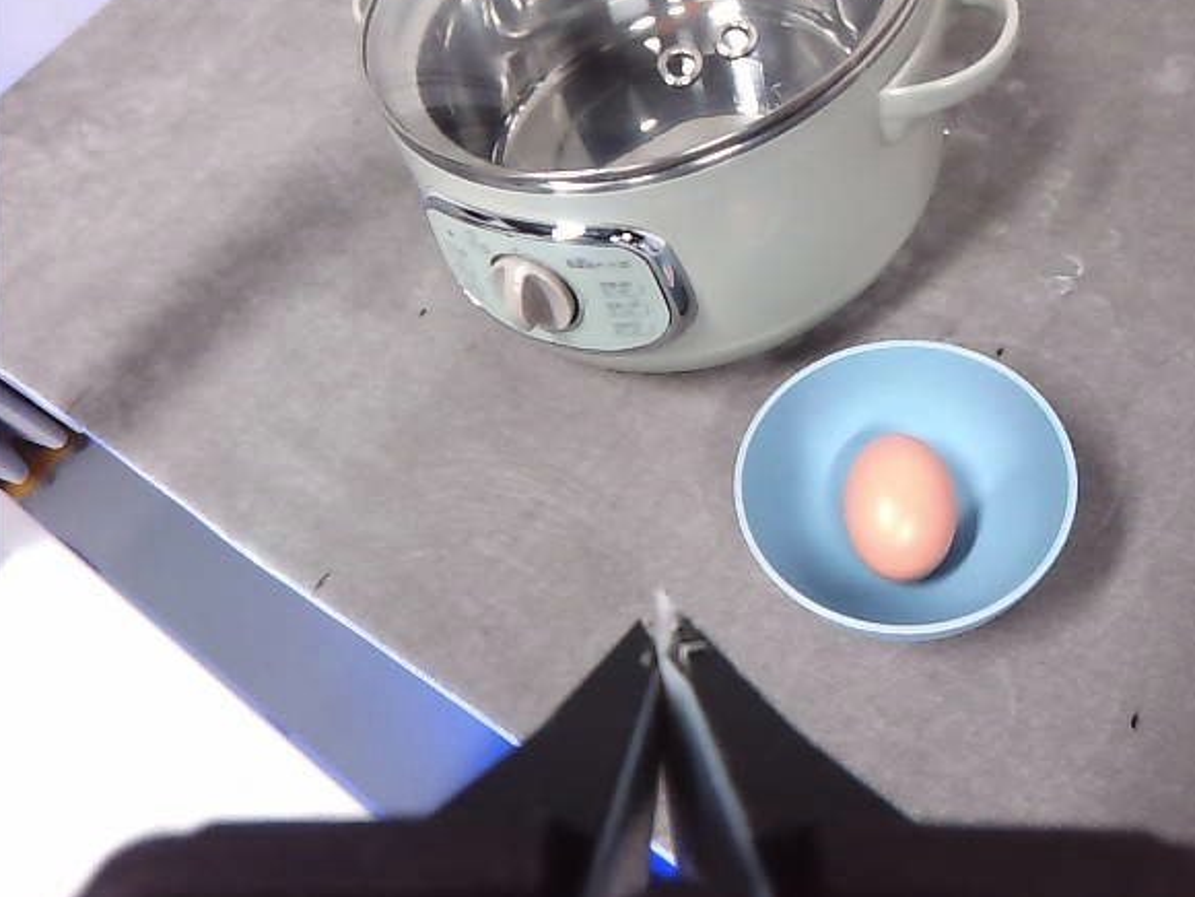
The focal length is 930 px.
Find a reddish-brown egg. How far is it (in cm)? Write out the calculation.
Pixel: (901, 506)
Opposite edges: (901, 434), (901, 580)
Span in pixels = 580 − 434 = 146 px
Real span ≈ 5.7 cm
Depth = focal length × real span ÷ span in pixels = 930 × 5.7 ÷ 146 = 36.3 cm
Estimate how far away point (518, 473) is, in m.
0.445
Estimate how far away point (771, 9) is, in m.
0.462
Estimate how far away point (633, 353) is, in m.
0.408
